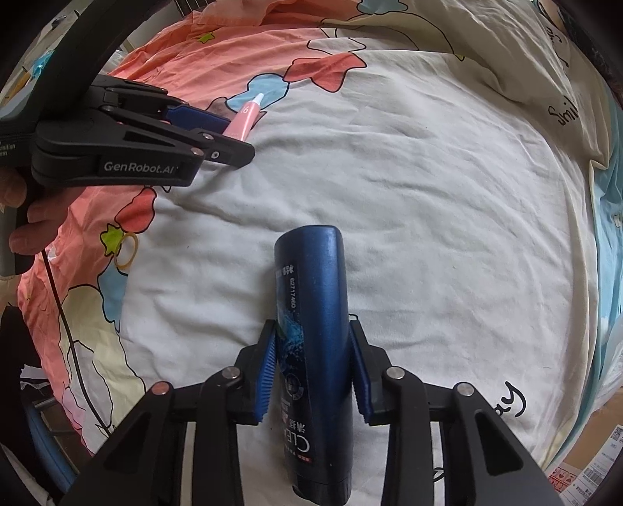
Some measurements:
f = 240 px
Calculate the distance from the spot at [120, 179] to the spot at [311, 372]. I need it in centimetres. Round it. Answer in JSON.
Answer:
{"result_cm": 11}
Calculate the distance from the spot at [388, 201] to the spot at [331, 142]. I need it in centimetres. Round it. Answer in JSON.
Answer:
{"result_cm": 6}
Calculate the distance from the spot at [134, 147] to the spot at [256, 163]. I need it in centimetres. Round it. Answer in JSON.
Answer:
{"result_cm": 10}
